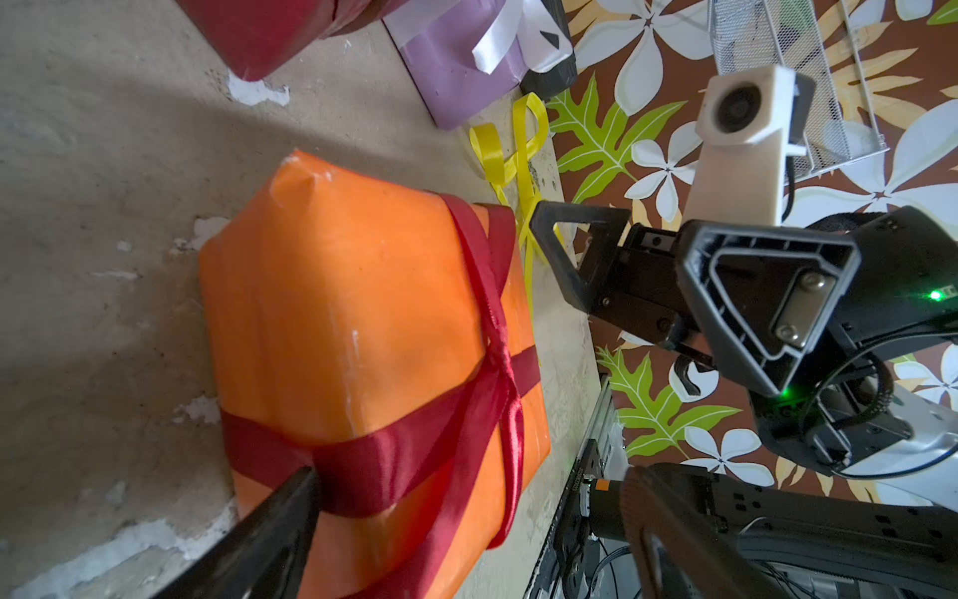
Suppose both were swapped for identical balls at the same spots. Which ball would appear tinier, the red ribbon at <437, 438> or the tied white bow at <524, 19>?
the tied white bow
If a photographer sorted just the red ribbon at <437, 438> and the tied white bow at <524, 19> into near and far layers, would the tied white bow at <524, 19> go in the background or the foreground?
the background
